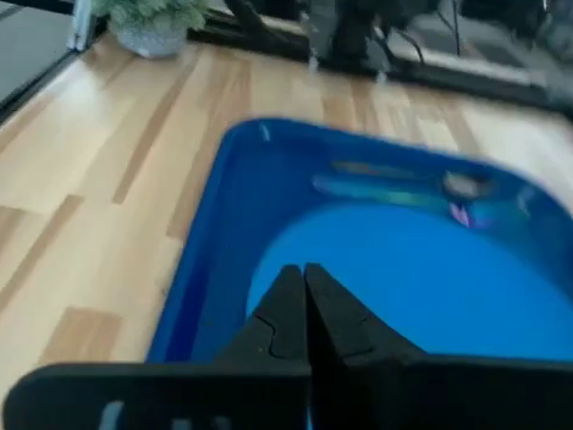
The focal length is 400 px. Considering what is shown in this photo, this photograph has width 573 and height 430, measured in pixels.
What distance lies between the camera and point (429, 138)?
1.696ft

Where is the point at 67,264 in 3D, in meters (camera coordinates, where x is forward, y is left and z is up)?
(0.263, 0.152, -0.034)

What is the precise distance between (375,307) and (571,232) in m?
0.226

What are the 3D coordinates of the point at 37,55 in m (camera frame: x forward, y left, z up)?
(0.463, 0.307, 0.196)

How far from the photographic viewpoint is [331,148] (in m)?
0.434

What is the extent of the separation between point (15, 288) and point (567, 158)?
0.645 meters

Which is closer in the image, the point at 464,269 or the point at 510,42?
the point at 464,269

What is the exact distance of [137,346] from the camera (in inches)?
9.18

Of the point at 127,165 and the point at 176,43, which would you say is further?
the point at 176,43

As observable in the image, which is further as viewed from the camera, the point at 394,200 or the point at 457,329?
the point at 394,200

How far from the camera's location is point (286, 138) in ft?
1.409

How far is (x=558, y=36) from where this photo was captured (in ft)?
14.293

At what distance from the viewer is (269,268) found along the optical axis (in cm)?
27.4

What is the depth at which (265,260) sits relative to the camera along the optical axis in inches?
10.91

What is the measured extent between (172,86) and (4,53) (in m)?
0.207

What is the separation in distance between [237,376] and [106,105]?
1.470 ft

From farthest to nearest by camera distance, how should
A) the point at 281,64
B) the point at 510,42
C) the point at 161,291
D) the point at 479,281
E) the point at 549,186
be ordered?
the point at 510,42, the point at 281,64, the point at 549,186, the point at 479,281, the point at 161,291

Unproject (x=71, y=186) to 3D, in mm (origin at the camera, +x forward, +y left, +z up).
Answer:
(318, 180, 24)

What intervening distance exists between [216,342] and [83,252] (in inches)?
4.67

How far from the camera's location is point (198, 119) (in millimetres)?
436

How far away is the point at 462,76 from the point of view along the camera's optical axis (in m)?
0.665

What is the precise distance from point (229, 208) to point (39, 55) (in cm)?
34.1

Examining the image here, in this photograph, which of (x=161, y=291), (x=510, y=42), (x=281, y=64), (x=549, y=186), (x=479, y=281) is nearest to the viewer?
(x=161, y=291)
